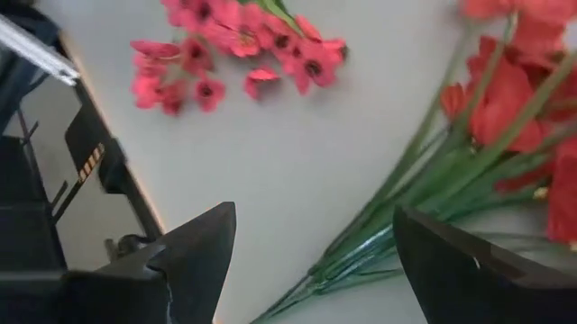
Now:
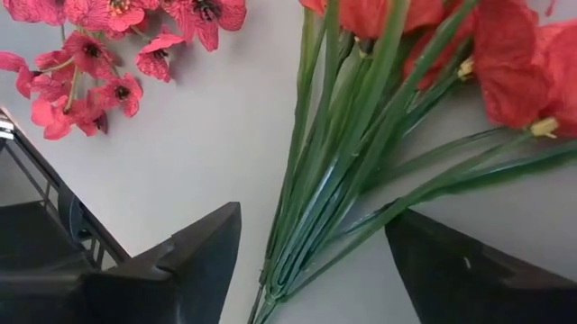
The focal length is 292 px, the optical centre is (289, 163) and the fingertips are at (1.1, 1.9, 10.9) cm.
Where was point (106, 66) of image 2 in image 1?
[200, 67]
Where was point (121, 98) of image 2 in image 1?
[203, 95]
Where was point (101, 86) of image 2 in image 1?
[191, 81]
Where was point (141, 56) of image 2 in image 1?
[247, 78]
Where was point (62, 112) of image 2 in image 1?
[154, 89]
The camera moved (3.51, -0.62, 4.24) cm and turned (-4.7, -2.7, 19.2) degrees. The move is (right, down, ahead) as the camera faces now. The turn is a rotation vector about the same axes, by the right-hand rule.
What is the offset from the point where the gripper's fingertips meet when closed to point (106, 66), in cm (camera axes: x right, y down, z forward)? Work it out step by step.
In image 1: (200, 67)
Lens distortion: small
Without the rotation = (200, 67) rotated by (4.7, 2.7, -19.2) degrees = (182, 75)
Parallax in x = 182 - 106 = 76 px
Pixels from centre = 182 - 289 = -107 px
Depth = (focal length * move right - pixels from centre * move ahead) / parallax = (292 * 3.51 - (-107) * 4.24) / 76 = (1024.92 - (-453.68)) / 76 = 1478.6 / 76 = 19.5 cm
Right of the camera = (x - centre x) * depth / focal length = (106 - 289) * 19.5 / 292 = -12.2 cm
Down from the camera = (y - centre y) * depth / focal length = (66 - 163) * 19.5 / 292 = -6.5 cm
From the fingertips = (right, down, depth) - fingertips = (-12.2, -6.5, 19.5) - (1.1, 1.9, 10.9) = (-13.3, -8.4, 8.6) cm
If I closed now, would that point be between the fingertips? no
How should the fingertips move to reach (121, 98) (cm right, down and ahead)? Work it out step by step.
In image 1: (203, 95)
Lens distortion: small
Without the rotation = (203, 95) rotated by (4.7, 2.7, -19.2) degrees = (195, 101)
Parallax in x = 195 - 121 = 74 px
Pixels from centre = 195 - 289 = -94 px
Depth = (focal length * move right - pixels from centre * move ahead) / parallax = (292 * 3.51 - (-94) * 4.24) / 74 = (1024.92 - (-398.56)) / 74 = 1423.48 / 74 = 19.2 cm
Right of the camera ≈ -11.2 cm
Down from the camera ≈ -4.3 cm
From the fingertips = (right, down, depth) - fingertips = (-11.2, -4.3, 19.2) - (1.1, 1.9, 10.9) = (-12.3, -6.2, 8.3) cm
If I closed now, would that point be between the fingertips? no
